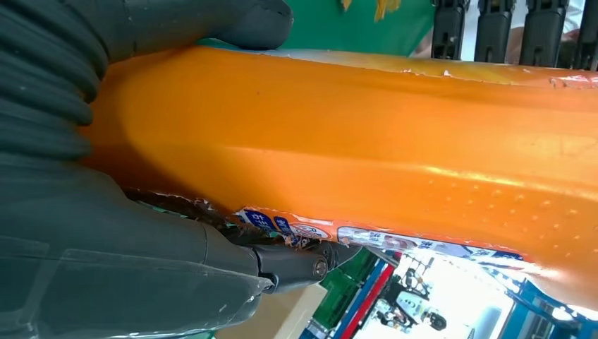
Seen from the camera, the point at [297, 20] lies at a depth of 0.4m.
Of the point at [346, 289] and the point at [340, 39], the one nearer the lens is the point at [340, 39].
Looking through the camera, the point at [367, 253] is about 2.2m away.
